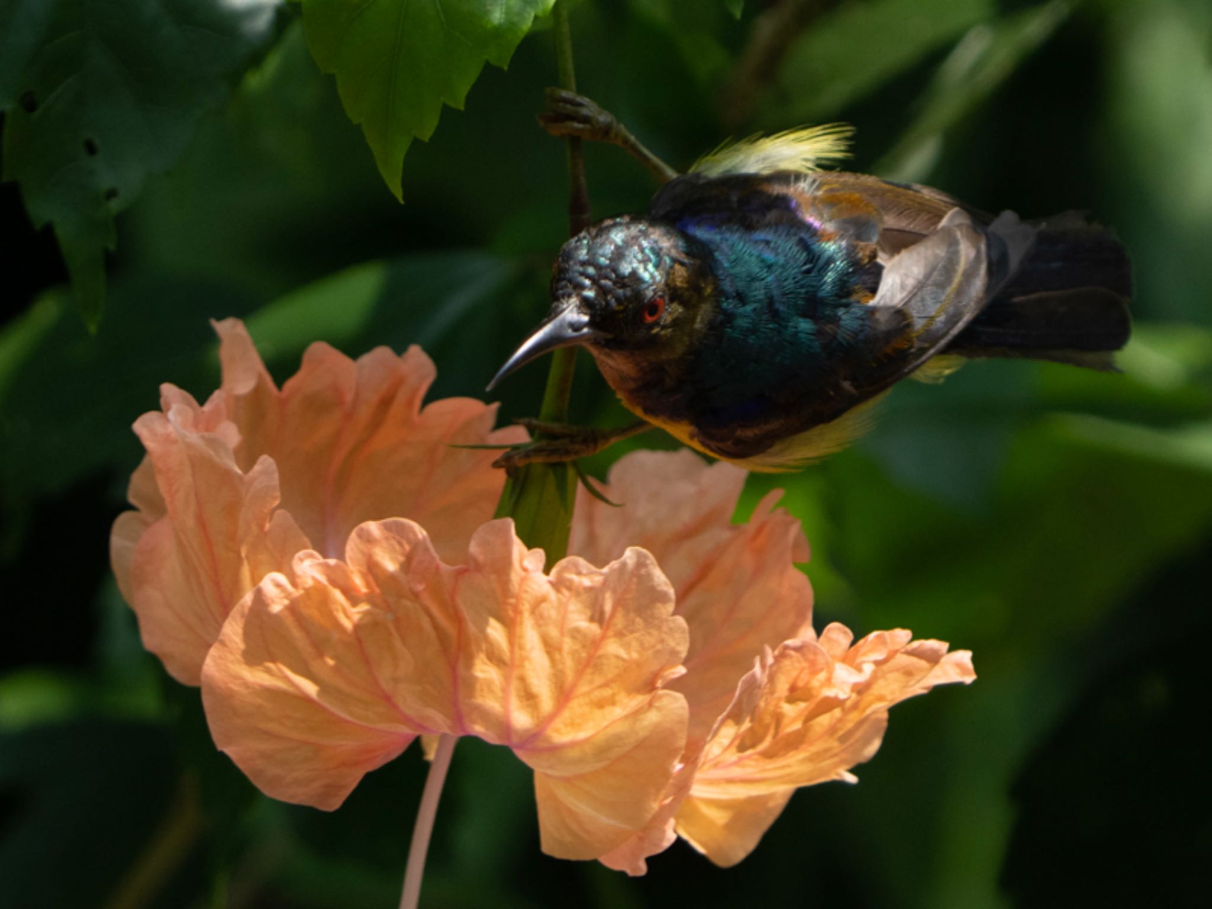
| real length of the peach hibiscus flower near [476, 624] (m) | 0.113 |
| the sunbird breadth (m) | 0.057 |
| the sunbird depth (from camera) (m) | 0.361 |
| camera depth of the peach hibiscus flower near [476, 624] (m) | 0.285 |
